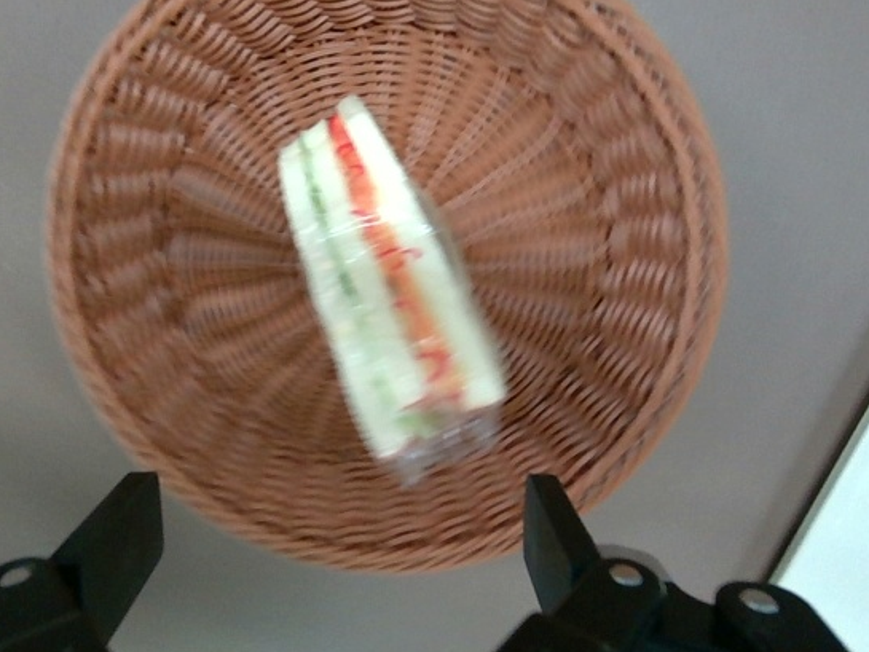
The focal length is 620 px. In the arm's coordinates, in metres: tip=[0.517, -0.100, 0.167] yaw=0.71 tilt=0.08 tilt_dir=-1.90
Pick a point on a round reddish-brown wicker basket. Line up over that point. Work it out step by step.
Round reddish-brown wicker basket: at (539, 113)
Spot straight below the gripper: (364, 418)
Error right in the picture ≈ 0.072 m
Error up in the picture ≈ 0.103 m
Picture right, in the arm's axes = (cos(yaw), sin(yaw)) = (cos(0.71), sin(0.71)) = (0.758, 0.652)
Picture up, in the arm's axes = (-sin(yaw), cos(yaw)) = (-0.652, 0.758)
Move = error right × picture right + error up × picture up = 0.072 × (0.758, 0.652) + 0.103 × (-0.652, 0.758) = (-0.013, 0.125) m
Goal = tip + move = (0.517, -0.100) + (-0.013, 0.125) = (0.504, 0.025) m
Distance to move = √((-0.013)² + 0.125²) = 0.126 m
Lined up before moving (within 0.02 m)? 0.126 ≥ 0.02, so no
